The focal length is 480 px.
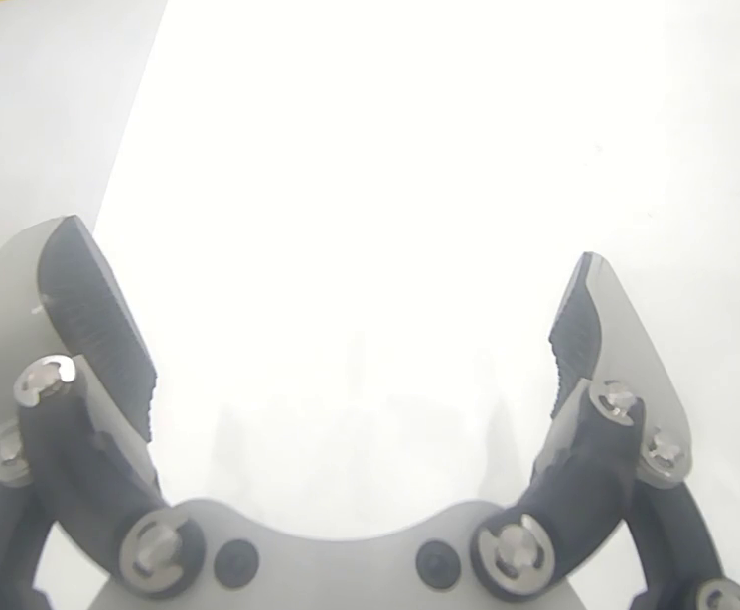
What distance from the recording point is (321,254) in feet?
0.823

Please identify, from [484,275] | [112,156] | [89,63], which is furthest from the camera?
[89,63]

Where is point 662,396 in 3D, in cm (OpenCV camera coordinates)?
(5.3, 1.7, 9.1)

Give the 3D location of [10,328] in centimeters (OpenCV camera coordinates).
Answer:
(-6.2, 0.4, 7.9)

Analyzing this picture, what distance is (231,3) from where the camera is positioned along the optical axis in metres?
0.370

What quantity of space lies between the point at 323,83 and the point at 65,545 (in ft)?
0.954

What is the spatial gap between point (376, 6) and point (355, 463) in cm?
32.9

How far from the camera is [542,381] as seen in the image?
213 mm

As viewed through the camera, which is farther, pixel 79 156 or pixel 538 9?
pixel 79 156

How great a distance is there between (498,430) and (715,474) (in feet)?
0.268

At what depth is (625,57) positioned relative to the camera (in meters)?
0.297

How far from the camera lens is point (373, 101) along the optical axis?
298 mm

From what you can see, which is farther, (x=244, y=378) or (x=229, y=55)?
(x=229, y=55)

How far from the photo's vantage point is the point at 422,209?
10.18 inches

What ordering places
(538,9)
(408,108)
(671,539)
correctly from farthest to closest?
1. (538,9)
2. (408,108)
3. (671,539)

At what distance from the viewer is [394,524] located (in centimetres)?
19.5

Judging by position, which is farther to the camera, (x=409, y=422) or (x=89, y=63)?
(x=89, y=63)

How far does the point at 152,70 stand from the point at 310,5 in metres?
0.138

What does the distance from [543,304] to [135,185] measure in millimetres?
249

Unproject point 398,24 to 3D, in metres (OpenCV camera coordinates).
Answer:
(0.023, -0.209, 0.333)

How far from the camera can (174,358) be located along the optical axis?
23.2cm

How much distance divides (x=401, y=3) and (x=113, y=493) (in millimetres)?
385

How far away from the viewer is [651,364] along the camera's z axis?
9.5 cm
